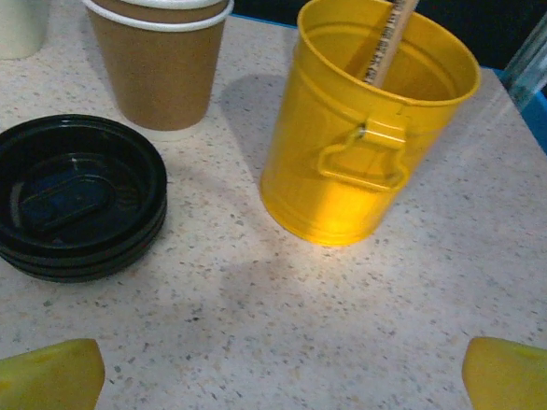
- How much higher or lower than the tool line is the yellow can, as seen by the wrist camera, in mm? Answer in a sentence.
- Go 32 mm up.
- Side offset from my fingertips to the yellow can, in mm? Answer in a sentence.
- It's 32 mm to the right.
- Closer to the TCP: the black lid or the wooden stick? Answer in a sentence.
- The black lid is nearest.
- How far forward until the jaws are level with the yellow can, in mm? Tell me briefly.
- 96 mm forward.
